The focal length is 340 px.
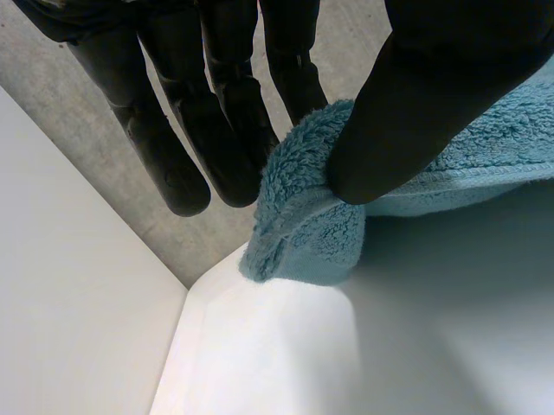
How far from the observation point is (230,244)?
684mm

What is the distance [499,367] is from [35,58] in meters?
0.740

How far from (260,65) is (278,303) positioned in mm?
419

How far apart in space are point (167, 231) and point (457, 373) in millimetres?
573

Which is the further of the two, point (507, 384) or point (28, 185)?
point (28, 185)

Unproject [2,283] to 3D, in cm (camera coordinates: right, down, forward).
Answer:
(-28.2, 7.5, 34.4)

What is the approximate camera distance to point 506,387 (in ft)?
0.572

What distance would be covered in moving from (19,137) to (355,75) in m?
0.570

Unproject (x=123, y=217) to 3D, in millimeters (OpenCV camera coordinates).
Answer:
(-297, 14, 651)

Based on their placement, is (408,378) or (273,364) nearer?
(408,378)

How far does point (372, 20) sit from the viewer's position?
0.600 meters

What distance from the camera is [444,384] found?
0.645ft

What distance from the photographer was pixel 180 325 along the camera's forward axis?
1.790 ft

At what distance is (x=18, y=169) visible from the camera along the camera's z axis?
0.477 meters

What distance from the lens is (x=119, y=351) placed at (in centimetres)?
42.0

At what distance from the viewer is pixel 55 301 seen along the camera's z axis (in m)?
0.386

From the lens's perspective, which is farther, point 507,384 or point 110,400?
point 110,400
